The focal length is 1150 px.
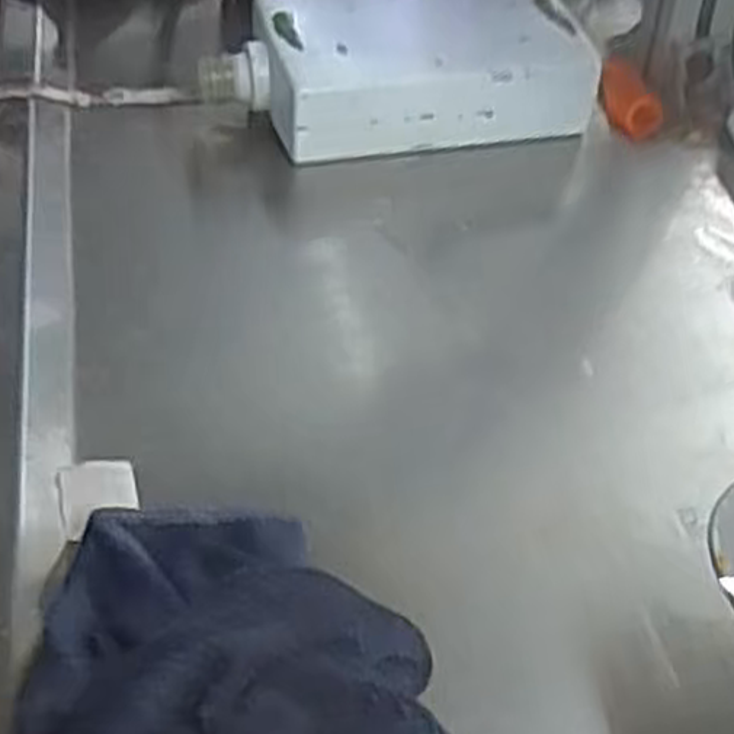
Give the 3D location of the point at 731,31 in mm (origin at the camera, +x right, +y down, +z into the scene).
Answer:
(211, -193, 670)

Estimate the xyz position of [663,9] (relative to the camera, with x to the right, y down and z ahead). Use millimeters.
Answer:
(170, -204, 664)

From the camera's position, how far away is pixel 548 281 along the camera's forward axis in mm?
708

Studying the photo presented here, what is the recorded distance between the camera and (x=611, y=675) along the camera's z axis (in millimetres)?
387

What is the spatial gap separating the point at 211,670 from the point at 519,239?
418 millimetres

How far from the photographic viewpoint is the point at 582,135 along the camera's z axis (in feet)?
2.14

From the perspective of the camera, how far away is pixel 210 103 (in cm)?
64.1

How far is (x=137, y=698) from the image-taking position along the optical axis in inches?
12.58

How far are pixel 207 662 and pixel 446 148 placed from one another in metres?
0.39

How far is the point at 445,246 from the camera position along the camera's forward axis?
26.53 inches

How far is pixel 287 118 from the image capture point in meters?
0.61

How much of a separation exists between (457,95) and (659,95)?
0.17m

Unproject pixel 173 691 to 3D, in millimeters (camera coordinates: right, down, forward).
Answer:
(-54, 91, 318)

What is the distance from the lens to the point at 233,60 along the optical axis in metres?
0.62

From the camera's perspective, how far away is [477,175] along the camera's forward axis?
0.65 meters

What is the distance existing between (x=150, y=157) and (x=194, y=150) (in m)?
0.03
